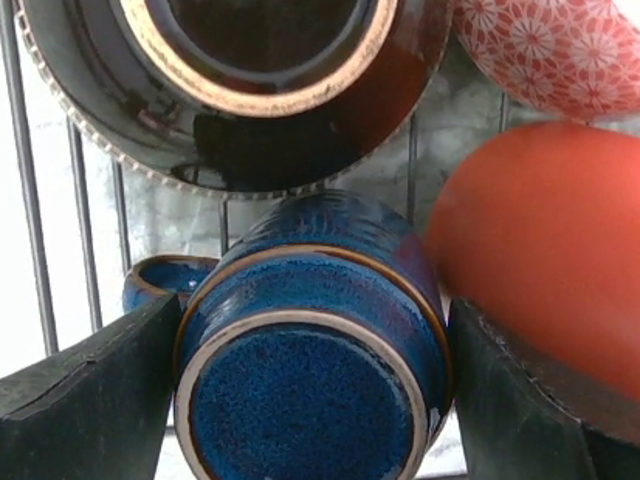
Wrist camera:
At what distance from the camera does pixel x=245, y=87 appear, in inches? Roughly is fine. 5 in
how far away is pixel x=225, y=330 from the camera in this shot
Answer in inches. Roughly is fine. 4 in
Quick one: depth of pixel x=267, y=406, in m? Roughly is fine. 0.12 m
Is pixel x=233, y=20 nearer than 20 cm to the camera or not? Yes
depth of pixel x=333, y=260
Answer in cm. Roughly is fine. 13 cm
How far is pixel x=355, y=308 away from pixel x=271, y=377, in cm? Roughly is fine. 2 cm
